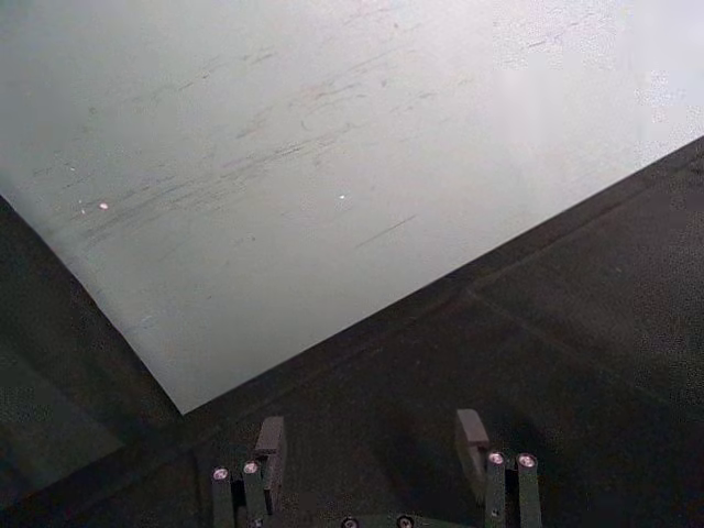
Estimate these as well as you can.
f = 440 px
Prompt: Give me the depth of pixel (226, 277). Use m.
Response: 0.70 m.

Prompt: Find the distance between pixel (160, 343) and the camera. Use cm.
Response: 70 cm.

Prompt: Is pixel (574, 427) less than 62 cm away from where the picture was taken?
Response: Yes.

